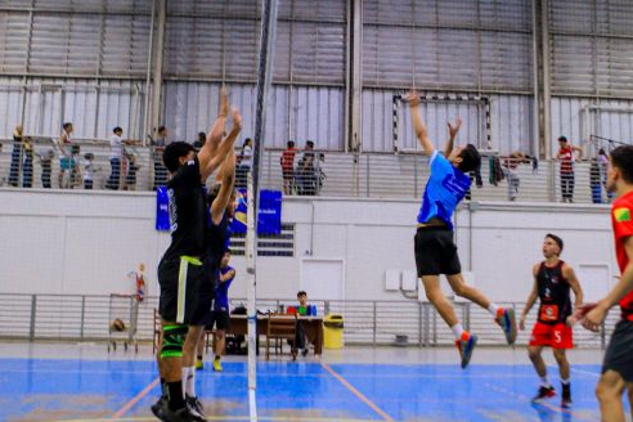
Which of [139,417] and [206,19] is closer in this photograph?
[139,417]

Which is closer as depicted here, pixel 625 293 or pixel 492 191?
pixel 625 293

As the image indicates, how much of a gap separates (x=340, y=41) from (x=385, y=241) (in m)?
8.41

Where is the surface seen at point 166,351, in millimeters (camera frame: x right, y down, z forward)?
(-1229, 1156, 5877)

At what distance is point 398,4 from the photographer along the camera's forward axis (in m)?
25.7

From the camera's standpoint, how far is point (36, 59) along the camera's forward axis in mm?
25274

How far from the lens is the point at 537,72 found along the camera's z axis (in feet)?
84.6

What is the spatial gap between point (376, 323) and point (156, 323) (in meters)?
6.70

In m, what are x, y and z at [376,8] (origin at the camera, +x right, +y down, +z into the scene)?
(2.17, -7.34, 25.68)

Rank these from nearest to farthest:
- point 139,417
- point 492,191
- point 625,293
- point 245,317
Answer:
point 625,293
point 139,417
point 245,317
point 492,191

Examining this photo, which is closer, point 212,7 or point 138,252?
point 138,252

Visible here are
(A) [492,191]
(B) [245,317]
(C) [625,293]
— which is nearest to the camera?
(C) [625,293]

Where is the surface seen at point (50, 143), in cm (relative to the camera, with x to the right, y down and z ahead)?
(-810, -206, 2191)

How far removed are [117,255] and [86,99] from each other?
7.32m

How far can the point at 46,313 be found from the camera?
20390 mm

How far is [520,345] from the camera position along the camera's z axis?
21165mm

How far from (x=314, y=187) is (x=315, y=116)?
15.2 feet

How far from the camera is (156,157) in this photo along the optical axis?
2149 cm

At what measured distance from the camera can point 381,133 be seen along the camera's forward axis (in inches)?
991

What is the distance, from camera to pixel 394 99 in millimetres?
25264

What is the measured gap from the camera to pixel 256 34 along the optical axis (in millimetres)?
25289

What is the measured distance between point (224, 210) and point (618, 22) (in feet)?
80.3

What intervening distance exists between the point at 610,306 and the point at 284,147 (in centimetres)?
2120
